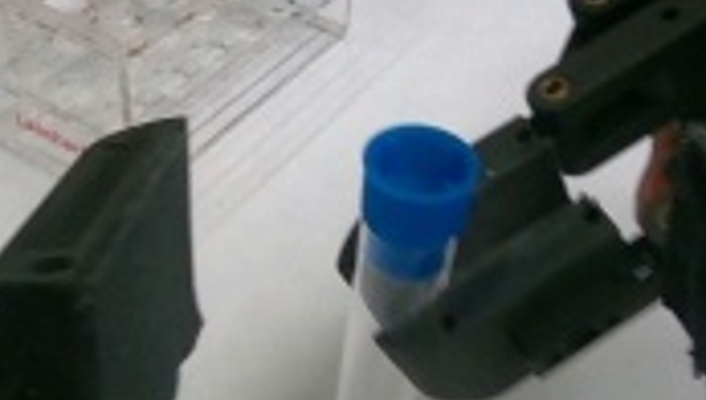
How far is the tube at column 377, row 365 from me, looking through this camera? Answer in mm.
149 millimeters
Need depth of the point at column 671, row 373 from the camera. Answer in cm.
29.6 centimeters
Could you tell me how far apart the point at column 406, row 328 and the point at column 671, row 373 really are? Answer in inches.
7.5 inches
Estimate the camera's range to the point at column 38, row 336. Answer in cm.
7.8 centimeters
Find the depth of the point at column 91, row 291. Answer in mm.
77 millimeters
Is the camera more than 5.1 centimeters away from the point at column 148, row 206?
yep
